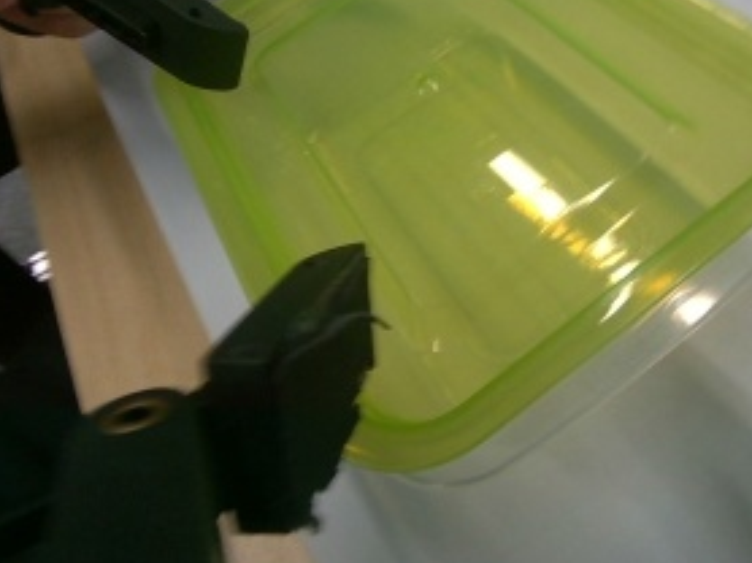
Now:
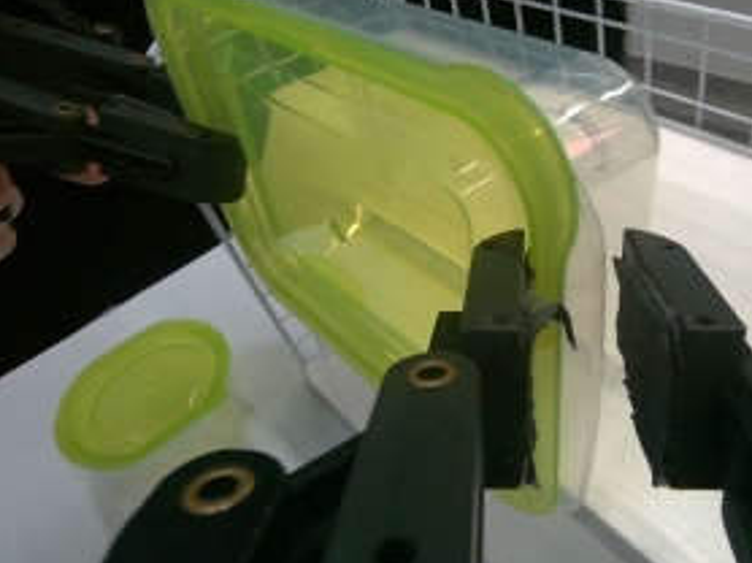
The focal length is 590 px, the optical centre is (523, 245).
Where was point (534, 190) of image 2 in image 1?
moved
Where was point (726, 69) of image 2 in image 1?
out of view
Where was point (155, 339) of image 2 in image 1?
out of view
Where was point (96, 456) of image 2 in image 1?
out of view
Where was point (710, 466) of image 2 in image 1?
on the gripper
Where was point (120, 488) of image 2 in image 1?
out of view
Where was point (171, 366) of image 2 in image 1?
out of view
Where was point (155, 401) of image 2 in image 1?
out of view
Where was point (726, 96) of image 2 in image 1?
out of view
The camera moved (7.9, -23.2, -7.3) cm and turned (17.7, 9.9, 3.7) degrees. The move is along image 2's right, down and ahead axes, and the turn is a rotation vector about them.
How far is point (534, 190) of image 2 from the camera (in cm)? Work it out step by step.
Match in image 1: it moved, so can't triangulate
Depth ≈ 9.3 cm
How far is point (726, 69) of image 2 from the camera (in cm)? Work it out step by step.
Match in image 1: out of view, so can't triangulate
Depth ≈ 185.1 cm
